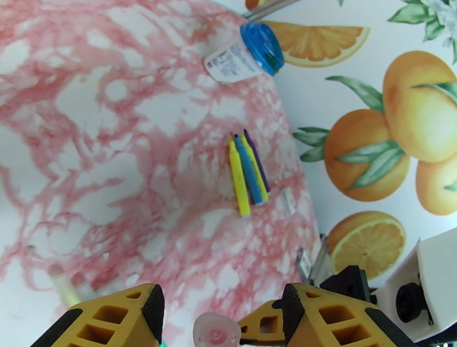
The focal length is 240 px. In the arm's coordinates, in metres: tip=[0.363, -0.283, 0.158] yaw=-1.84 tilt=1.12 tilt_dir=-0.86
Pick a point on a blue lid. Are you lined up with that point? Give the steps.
Blue lid: at (262, 48)
Spot straight below the gripper: (96, 269)
Gap right in the image: about 0.128 m
Gap up in the image: about 0.297 m
Image right, in the arm's axes = (cos(yaw), sin(yaw)) = (cos(-1.84), sin(-1.84)) = (-0.266, -0.964)
Image up, in the arm's axes = (-sin(yaw), cos(yaw)) = (0.964, -0.266)
Move = gap right * image right + gap up * image up = 0.128 * (-0.266, -0.964) + 0.297 * (0.964, -0.266) = (0.252, -0.202) m
Goal = tip + move = (0.363, -0.283) + (0.252, -0.202) = (0.615, -0.485) m
Length of the move = sqrt(0.252^2 + (-0.202)^2) = 0.323 m
Lined up (within 0.02 m)? 0.323 >= 0.02, so no
